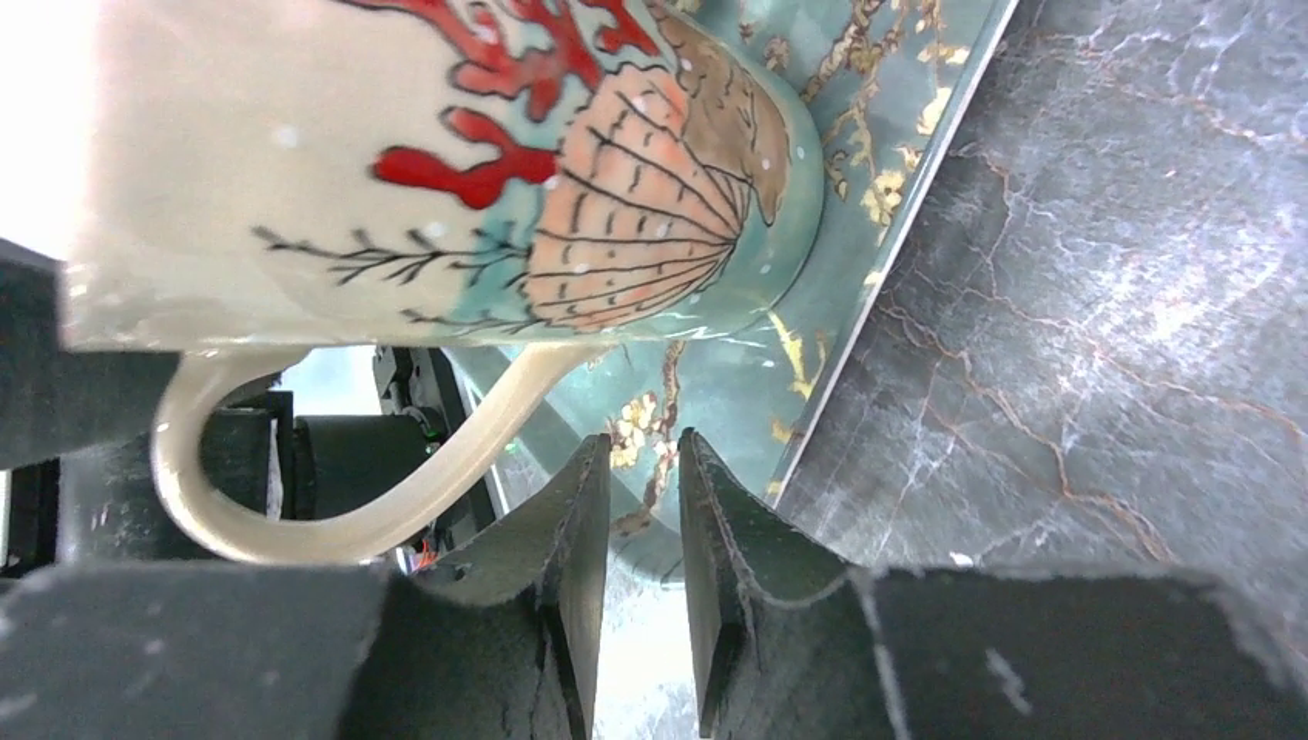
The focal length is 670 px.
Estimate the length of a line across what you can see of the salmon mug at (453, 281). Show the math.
Actual span ~ 13.6 cm
Endpoints: (65, 281), (792, 281)
Apparent span = 792 - 65 = 727 px
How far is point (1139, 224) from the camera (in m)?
0.12
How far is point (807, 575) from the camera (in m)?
0.07
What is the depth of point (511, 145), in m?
0.10
